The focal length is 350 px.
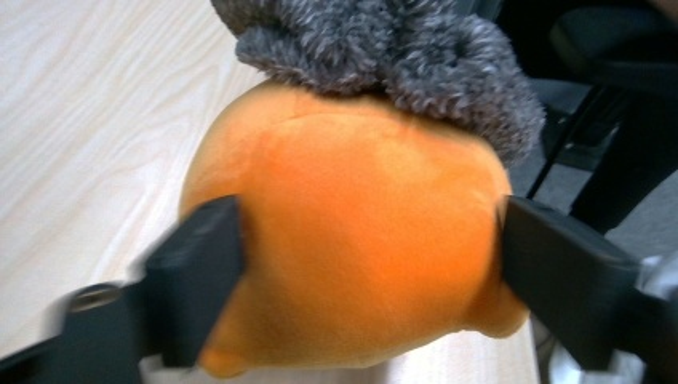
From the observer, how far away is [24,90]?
0.783 ft

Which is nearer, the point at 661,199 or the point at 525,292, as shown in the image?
the point at 525,292

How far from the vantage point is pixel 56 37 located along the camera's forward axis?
0.277 metres

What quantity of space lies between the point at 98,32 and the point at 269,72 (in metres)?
0.282

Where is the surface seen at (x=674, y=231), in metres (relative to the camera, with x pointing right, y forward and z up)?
(1.076, 1.108, -0.125)

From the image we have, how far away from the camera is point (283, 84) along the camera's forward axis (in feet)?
0.308

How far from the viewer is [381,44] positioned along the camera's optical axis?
9.7 cm

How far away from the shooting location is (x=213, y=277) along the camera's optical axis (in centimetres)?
7.0

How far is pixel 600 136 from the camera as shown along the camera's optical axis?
1.234 m

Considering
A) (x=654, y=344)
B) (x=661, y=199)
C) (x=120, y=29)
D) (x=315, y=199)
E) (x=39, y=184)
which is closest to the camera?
(x=654, y=344)

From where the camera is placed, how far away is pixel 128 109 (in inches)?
9.46

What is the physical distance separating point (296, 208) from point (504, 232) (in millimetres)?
54

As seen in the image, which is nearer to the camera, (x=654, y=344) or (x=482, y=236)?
(x=654, y=344)

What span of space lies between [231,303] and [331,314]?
0.027m

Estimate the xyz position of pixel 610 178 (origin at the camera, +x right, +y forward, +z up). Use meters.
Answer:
(0.319, 0.405, 0.016)

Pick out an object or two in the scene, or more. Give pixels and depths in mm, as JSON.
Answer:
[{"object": "toy", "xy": [360, 232], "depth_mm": 81}]

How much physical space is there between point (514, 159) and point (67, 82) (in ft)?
0.969

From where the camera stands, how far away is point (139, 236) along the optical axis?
0.187 meters
